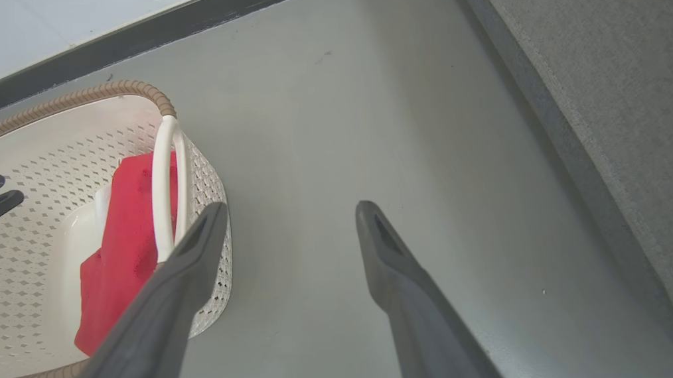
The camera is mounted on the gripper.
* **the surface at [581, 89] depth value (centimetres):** 20.5
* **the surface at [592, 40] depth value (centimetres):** 18.7
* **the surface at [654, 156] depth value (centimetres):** 16.8
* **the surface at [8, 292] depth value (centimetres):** 30.8
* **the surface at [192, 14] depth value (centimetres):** 46.5
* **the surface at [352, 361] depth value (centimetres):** 28.8
